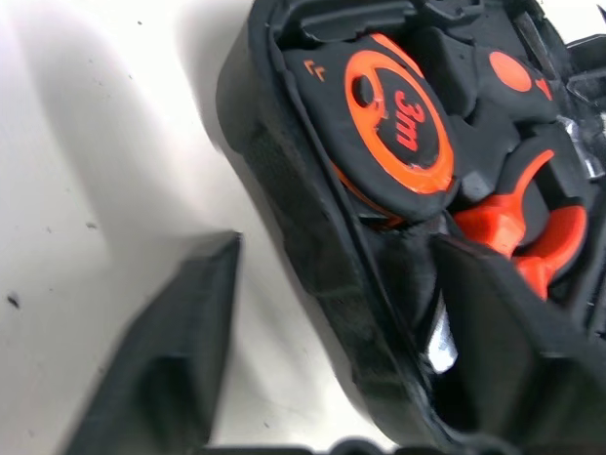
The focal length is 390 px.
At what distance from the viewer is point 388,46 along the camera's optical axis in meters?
0.122

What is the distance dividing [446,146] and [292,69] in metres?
0.055

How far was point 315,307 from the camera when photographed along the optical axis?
0.386ft

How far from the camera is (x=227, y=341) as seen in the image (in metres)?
0.094

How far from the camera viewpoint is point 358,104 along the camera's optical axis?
0.341 ft

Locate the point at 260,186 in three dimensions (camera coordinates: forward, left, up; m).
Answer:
(0.117, 0.013, 0.012)

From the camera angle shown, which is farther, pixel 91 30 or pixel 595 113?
pixel 595 113

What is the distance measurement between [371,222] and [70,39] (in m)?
0.092

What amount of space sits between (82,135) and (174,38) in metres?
0.042

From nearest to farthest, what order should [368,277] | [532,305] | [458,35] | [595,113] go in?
[532,305] < [368,277] < [458,35] < [595,113]

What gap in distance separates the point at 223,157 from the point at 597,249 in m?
0.164

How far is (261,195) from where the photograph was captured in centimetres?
11.7

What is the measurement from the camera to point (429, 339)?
0.323 feet

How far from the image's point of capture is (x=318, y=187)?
3.66 inches

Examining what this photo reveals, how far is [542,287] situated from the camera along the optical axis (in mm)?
135

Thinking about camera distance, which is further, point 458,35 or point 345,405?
point 458,35

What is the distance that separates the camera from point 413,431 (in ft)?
0.324

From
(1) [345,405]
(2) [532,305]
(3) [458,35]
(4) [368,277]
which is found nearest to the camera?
(2) [532,305]

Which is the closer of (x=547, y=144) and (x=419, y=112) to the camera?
(x=419, y=112)

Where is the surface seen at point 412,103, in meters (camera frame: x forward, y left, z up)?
(0.117, -0.033, 0.038)

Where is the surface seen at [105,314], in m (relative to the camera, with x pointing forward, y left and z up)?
(0.086, 0.044, -0.020)

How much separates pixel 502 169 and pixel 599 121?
13.5cm
